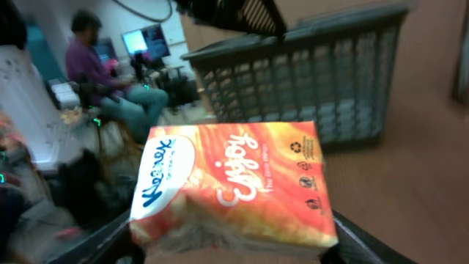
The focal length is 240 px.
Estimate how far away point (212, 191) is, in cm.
8.0
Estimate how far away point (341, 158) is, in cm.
50.7
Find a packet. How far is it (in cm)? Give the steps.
Position in the image: (230, 194)
Opposite edges: (135, 192), (326, 189)
Size in pixels = sqrt((326 - 135)^2 + (192 - 189)^2) = 191 px
Physical size ≈ 6.7 cm
Distance from the camera = focal length * physical size / size in pixels = 240 * 6.7 / 191 = 8.4 cm
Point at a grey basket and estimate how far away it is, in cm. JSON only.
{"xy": [315, 76], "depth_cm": 44.0}
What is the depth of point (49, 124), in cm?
40.1
